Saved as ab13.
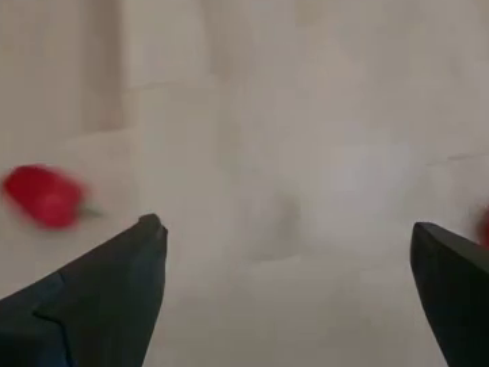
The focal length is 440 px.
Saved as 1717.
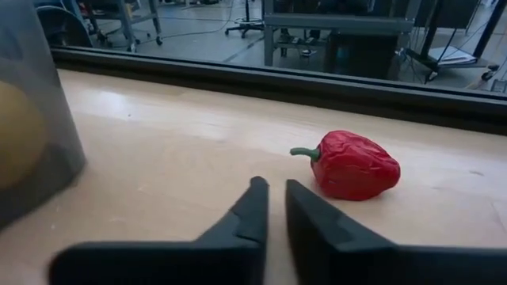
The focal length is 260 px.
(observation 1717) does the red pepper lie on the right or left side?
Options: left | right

right

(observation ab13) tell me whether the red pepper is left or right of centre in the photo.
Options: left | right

left

